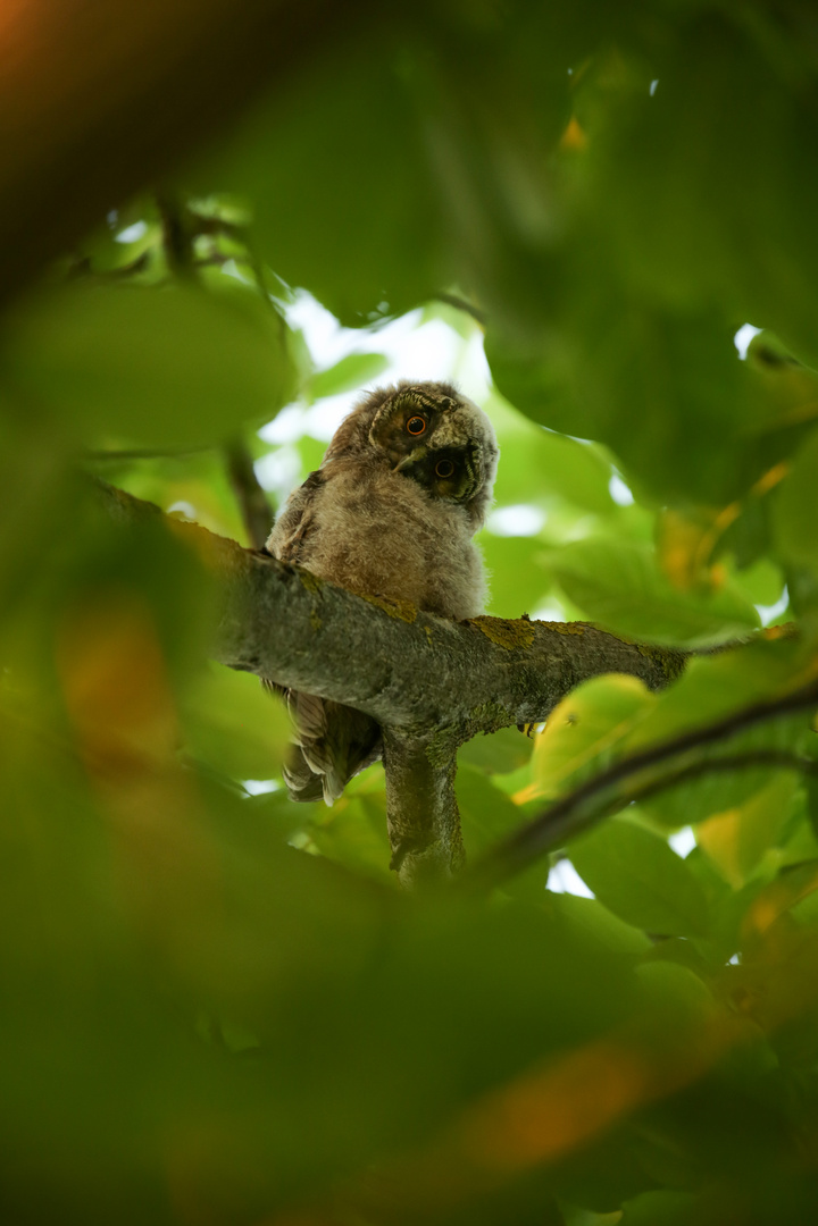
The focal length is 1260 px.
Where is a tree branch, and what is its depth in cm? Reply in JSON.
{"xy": [401, 673], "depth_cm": 72.2}
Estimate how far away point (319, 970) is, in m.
0.321
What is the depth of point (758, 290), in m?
0.371
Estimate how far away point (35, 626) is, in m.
0.331
